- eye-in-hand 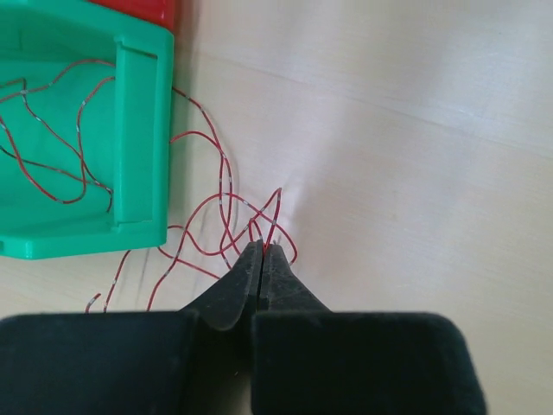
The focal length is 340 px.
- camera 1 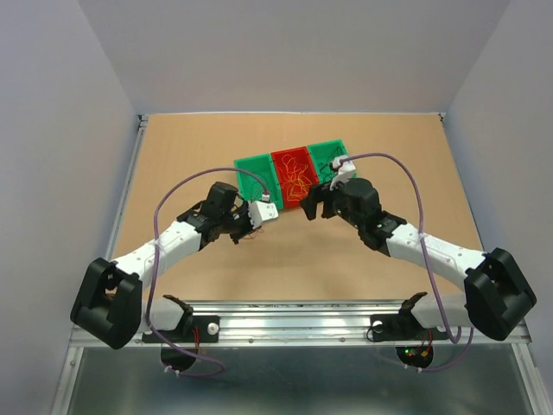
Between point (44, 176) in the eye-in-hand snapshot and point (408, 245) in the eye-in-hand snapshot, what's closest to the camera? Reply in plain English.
Point (408, 245) in the eye-in-hand snapshot is closer to the camera.
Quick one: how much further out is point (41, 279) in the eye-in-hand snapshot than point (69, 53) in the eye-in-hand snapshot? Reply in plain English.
Just about 4.5 centimeters.
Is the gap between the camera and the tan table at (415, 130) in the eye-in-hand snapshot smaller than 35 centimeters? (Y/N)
Y
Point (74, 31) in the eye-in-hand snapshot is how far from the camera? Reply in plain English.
Around 16.6 centimeters.
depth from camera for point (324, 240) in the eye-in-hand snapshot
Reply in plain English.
That's 20.8 centimeters.
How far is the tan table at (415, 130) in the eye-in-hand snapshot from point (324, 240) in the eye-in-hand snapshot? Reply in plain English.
Somewhere around 8.2 centimeters.
